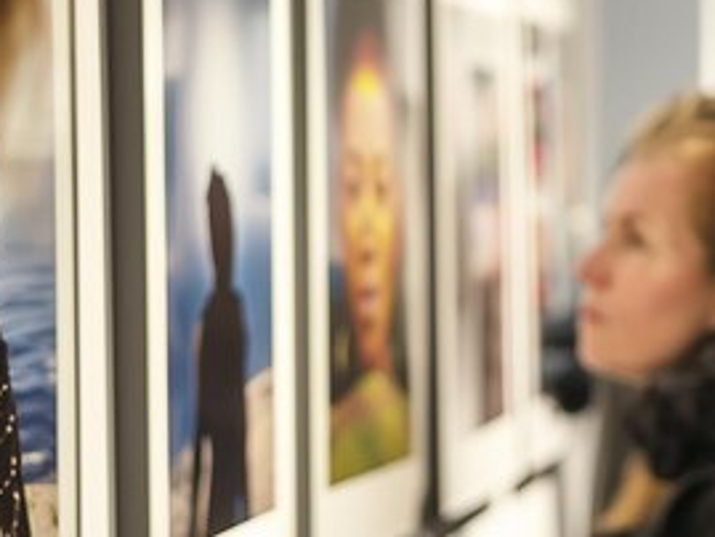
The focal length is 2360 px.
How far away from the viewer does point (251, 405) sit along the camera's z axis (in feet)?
9.91

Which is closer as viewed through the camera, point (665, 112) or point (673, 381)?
point (673, 381)

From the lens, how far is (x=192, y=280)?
2752 mm

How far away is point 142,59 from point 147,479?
453 mm

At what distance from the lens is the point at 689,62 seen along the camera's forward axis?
789 cm

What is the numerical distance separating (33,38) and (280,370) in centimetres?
189

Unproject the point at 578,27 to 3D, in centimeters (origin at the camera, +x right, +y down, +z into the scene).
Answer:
(53, -58, 571)

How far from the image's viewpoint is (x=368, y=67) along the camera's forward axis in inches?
141

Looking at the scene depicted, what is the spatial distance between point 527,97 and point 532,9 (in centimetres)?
22

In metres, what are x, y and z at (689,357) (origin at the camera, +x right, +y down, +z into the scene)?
(0.53, 0.14, 3.75)

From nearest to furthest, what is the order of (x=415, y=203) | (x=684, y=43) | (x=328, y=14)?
(x=328, y=14), (x=415, y=203), (x=684, y=43)

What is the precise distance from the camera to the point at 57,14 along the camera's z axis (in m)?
2.32

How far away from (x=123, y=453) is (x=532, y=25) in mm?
2656

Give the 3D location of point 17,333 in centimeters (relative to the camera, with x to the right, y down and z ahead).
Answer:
(-31, 6, 220)

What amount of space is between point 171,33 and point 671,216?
139 centimetres

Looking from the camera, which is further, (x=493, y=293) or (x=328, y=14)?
(x=493, y=293)

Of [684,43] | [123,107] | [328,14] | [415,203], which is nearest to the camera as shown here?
[123,107]

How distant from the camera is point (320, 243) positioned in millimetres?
3323

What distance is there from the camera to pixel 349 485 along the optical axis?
3.47 meters

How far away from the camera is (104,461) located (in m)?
2.51

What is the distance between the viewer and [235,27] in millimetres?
2919

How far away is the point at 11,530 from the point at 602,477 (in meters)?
2.81
